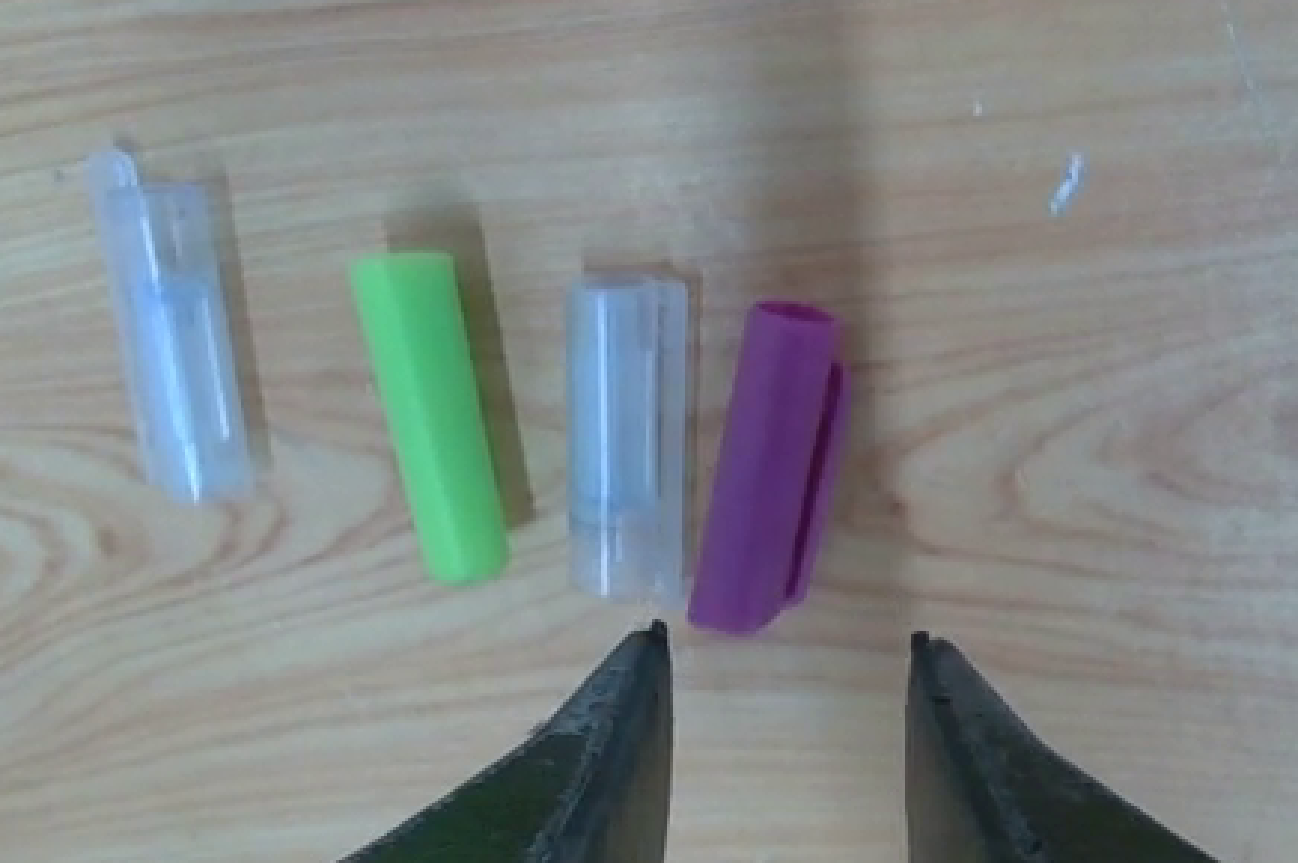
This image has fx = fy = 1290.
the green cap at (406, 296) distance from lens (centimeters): 14.9
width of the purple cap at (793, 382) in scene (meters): 0.014
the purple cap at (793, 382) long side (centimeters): 4.2
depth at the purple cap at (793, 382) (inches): 6.0
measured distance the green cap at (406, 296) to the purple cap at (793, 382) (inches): 1.8
